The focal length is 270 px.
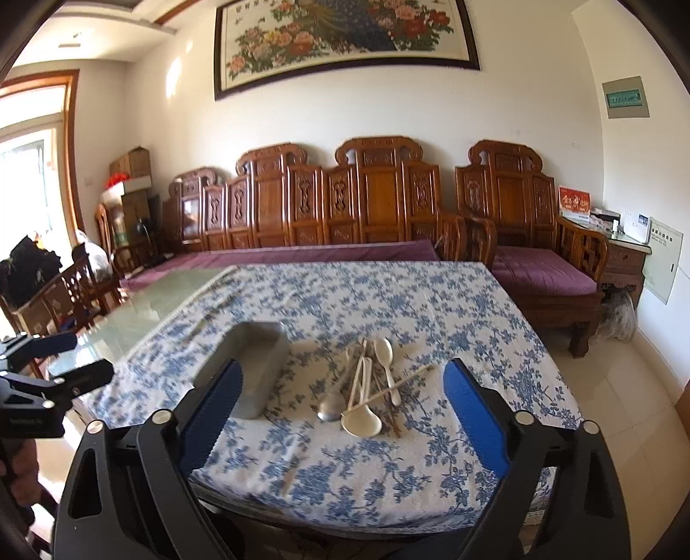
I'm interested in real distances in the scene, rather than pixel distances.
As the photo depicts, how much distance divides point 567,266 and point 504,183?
624 millimetres

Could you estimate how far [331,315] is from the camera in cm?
64.3

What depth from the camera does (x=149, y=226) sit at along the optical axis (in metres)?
1.650

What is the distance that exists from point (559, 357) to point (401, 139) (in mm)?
1491

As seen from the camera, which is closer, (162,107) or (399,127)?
(399,127)

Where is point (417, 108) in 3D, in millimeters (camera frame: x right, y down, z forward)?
(441, -1051, 1340)

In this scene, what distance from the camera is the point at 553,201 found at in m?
1.265

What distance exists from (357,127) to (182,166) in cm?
140.8

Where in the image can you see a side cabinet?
(626, 254)

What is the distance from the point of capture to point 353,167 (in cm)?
151.1

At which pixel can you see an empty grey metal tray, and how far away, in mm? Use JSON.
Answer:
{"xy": [254, 366], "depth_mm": 482}

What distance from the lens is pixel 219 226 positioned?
175.0cm

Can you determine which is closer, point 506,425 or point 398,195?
point 506,425

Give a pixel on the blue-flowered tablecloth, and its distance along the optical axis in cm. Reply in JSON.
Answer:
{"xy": [388, 301], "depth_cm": 68.9}

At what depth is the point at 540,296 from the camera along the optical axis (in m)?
0.888

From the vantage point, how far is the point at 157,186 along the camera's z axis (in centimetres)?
182.7

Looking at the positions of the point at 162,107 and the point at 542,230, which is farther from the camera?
the point at 162,107

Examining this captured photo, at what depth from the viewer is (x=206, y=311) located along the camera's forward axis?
27.65 inches

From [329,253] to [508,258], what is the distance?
3.092ft

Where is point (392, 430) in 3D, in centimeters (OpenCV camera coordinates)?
(6.8, 21.5, 33.4)
